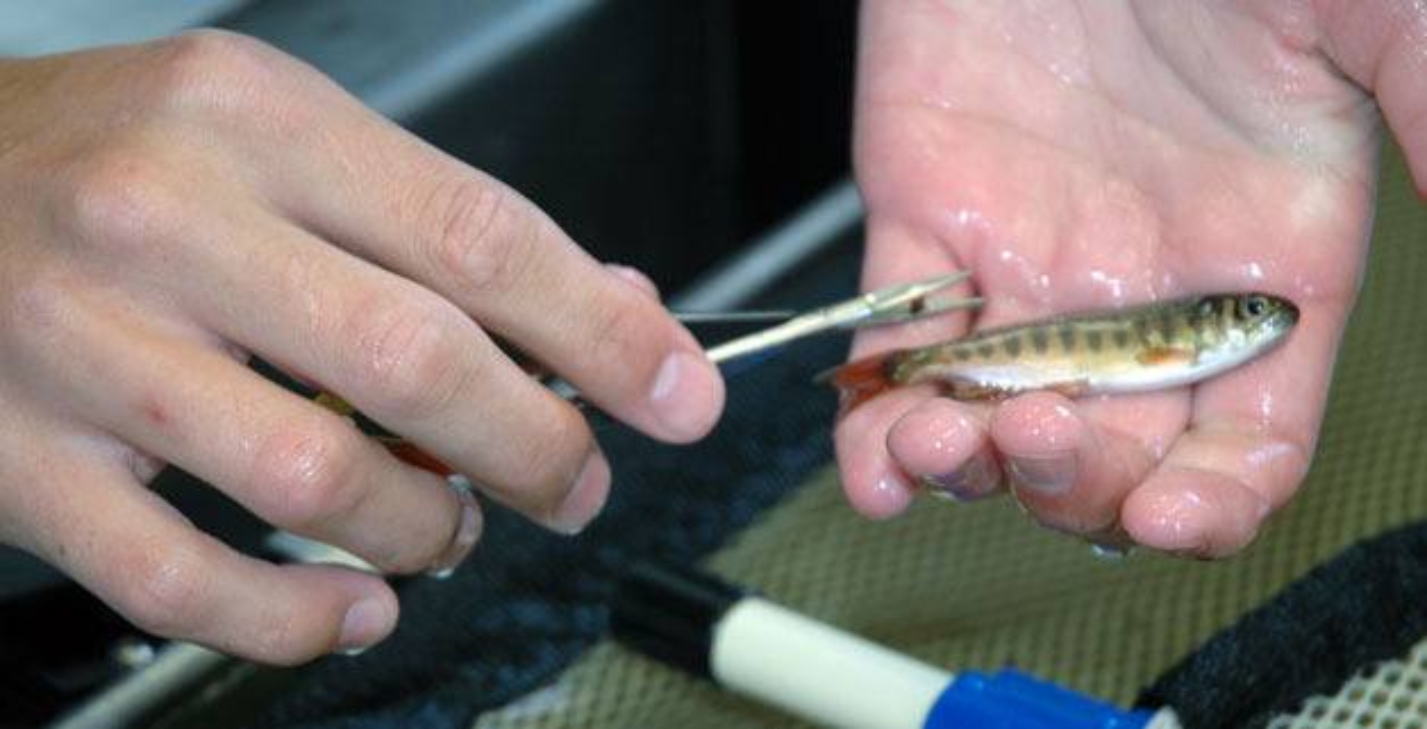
Prompt: Would a ruler show the small fish @ <1085, 353> as wider than 2.4cm? Write 1 for yes and 0 for no.
Response: 0

Prompt: What is the direct line distance between the small fish @ <1085, 353> and the forceps @ <762, 339>, in cm? Number only.
Response: 5.4

Prompt: How long do you think the forceps @ <762, 339> is, in cm? Number only.
Response: 11.2

Prompt: how long is the thing, the small fish @ <1085, 353>
Report lengths in cm. Number only.
Response: 7.9

